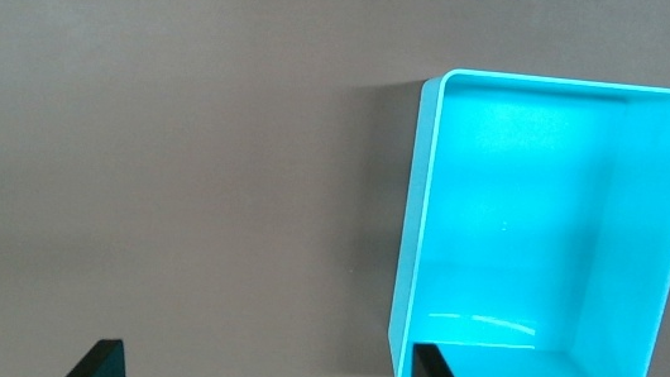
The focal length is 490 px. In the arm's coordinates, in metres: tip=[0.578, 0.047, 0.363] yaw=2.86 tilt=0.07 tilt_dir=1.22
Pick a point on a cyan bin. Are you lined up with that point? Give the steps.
Cyan bin: pixel (419, 213)
Where the gripper would land: (293, 167)
Error right in the picture ≈ 0.116 m
Error up in the picture ≈ -0.029 m
Picture right, in the arm's axes = (cos(yaw), sin(yaw)) = (cos(2.86), sin(2.86)) = (-0.961, 0.278)
Picture up, in the arm's axes = (-sin(yaw), cos(yaw)) = (-0.278, -0.961)
Move = error right × picture right + error up × picture up = 0.116 × (-0.961, 0.278) + (-0.029) × (-0.278, -0.961) = (-0.103, 0.060) m
Goal = tip + move = (0.578, 0.047) + (-0.103, 0.060) = (0.475, 0.107) m
Distance to move = √((-0.103)² + 0.060²) = 0.119 m
Lined up (within 0.02 m)? 0.119 ≥ 0.02, so no
